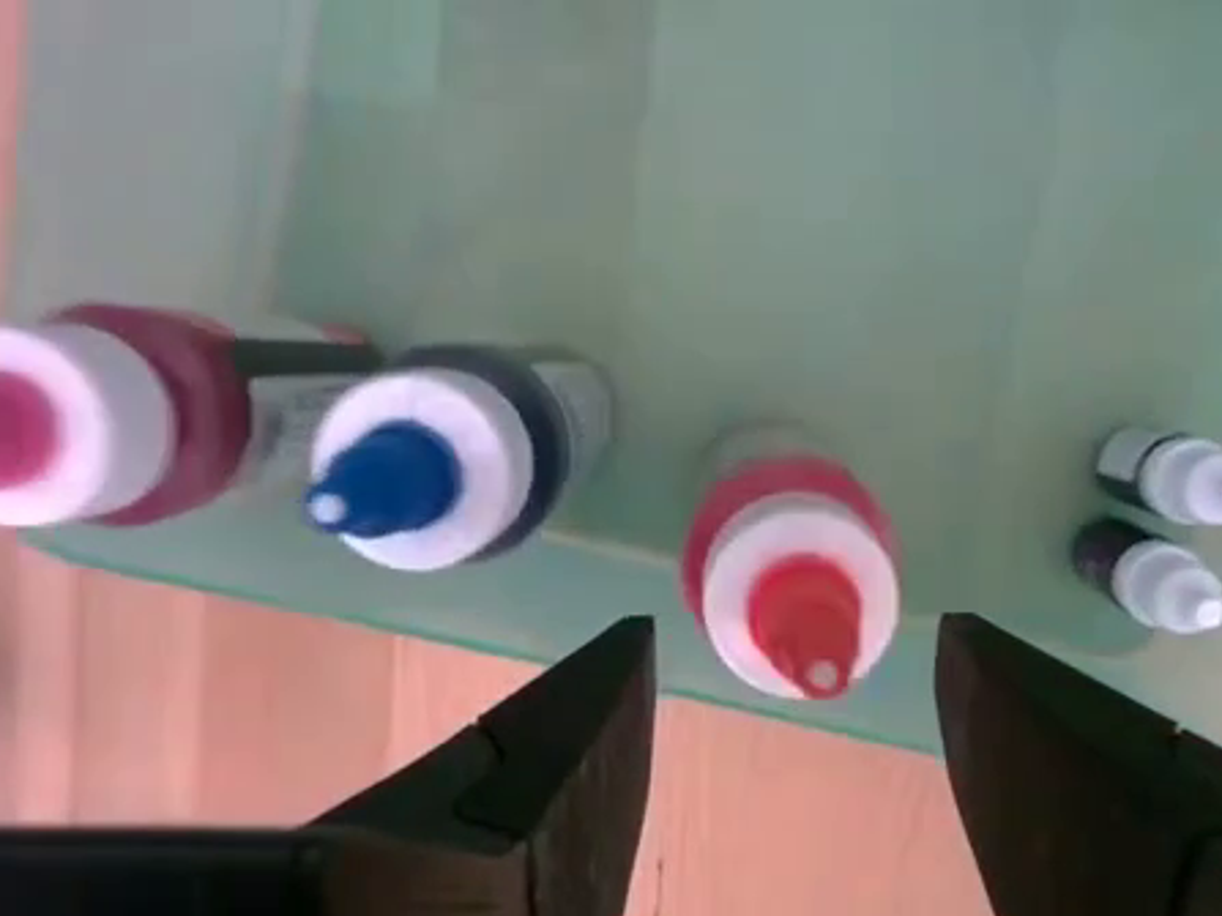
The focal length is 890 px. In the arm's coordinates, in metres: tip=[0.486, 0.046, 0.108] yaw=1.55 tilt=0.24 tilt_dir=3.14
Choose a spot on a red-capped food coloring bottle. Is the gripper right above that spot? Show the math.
Red-capped food coloring bottle: pixel (791, 581)
Spot straight below the gripper: (805, 654)
Gap right in the picture ~ -0.002 m
Gap up in the picture ~ 0.008 m
Picture right, in the arm's axes = (cos(yaw), sin(yaw)) = (cos(1.55), sin(1.55)) = (0.021, 1.000)
Picture up, in the arm's axes = (-sin(yaw), cos(yaw)) = (-1.000, 0.021)
Move = gap right * picture right + gap up * picture up = -0.002 * (0.021, 1.000) + 0.008 * (-1.000, 0.021) = (-0.008, -0.002) m
New position = tip + move = (0.486, 0.046) + (-0.008, -0.002) = (0.478, 0.044) m
Distance to move = sqrt((-0.008)**2 + (-0.002)**2) = 0.008 m
Lined up (within 0.02 m)? 0.008 < 0.02, so yes
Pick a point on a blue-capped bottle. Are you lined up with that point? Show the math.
Blue-capped bottle: pixel (411, 474)
Spot straight below the gripper: (805, 654)
Gap right in the picture ~ -0.048 m
Gap up in the picture ~ 0.023 m
Picture right, in the arm's axes = (cos(yaw), sin(yaw)) = (cos(1.55), sin(1.55)) = (0.021, 1.000)
Picture up, in the arm's axes = (-sin(yaw), cos(yaw)) = (-1.000, 0.021)
Move = gap right * picture right + gap up * picture up = -0.048 * (0.021, 1.000) + 0.023 * (-1.000, 0.021) = (-0.024, -0.048) m
New position = tip + move = (0.486, 0.046) + (-0.024, -0.048) = (0.462, -0.002) m
Distance to move = sqrt((-0.024)**2 + (-0.048)**2) = 0.054 m
Lined up (within 0.02 m)? 0.054 >= 0.02, so no
